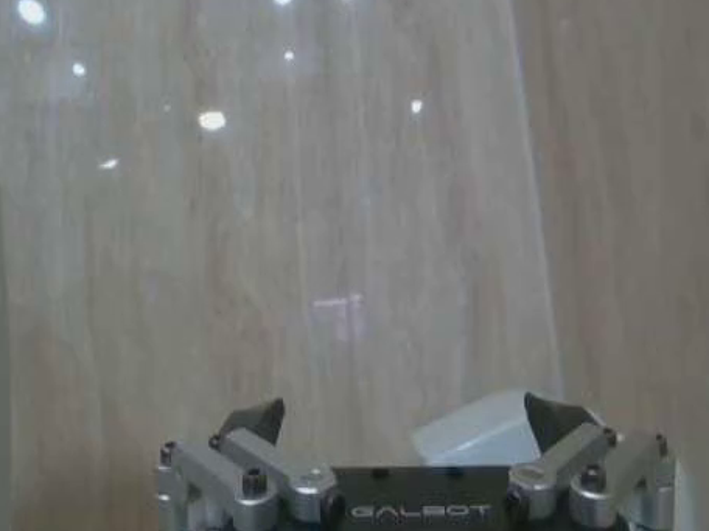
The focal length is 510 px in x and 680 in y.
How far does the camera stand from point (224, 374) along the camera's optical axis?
45.8 centimetres

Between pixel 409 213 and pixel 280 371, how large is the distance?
16.5cm

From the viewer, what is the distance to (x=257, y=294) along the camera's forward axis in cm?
46.7

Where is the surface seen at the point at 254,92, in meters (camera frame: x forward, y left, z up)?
(0.486, 0.096, 0.125)

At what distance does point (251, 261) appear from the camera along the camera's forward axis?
469mm

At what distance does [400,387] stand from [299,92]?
23.2 cm

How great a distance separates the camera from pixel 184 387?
0.46m

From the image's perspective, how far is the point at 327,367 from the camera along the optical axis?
1.531 ft

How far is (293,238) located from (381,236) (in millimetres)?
84

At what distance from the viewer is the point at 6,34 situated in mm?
476

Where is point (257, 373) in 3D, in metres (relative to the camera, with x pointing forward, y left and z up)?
(0.461, 0.087, -0.073)

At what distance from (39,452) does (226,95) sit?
0.28m

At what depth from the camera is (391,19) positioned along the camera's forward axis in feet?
1.65

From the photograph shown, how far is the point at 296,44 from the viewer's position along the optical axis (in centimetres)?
49.3

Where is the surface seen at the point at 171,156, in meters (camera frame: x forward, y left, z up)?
(0.474, 0.168, 0.076)

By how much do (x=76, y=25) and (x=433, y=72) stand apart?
0.34m

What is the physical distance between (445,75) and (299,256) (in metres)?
0.20

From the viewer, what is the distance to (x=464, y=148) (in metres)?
0.49
